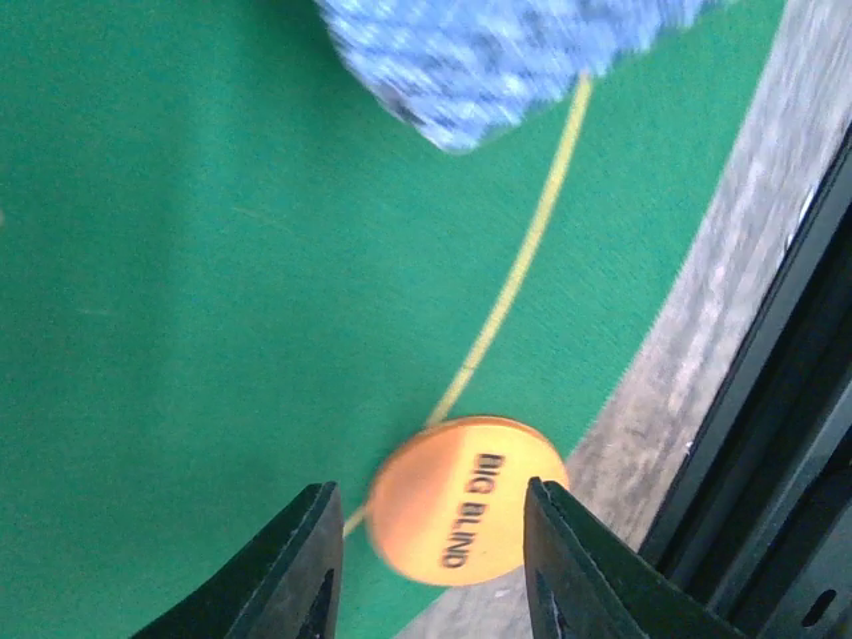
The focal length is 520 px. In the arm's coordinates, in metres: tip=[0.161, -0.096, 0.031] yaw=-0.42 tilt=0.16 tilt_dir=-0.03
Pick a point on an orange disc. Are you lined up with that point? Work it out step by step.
Orange disc: at (445, 506)
Spot straight below the gripper: (417, 436)
Error right in the picture ≈ 0.005 m
Error up in the picture ≈ -0.019 m
Picture right, in the arm's axes = (cos(yaw), sin(yaw)) = (cos(-0.42), sin(-0.42)) = (0.913, -0.408)
Picture up, in the arm's axes = (-sin(yaw), cos(yaw)) = (0.408, 0.913)
Move = error right × picture right + error up × picture up = 0.005 × (0.913, -0.408) + (-0.019) × (0.408, 0.913) = (-0.003, -0.019) m
Target = tip + move = (0.161, -0.096) + (-0.003, -0.019) = (0.158, -0.115) m
Distance to move = √((-0.003)² + (-0.019)²) = 0.019 m
Lined up (within 0.02 m)? 0.019 < 0.02, so yes
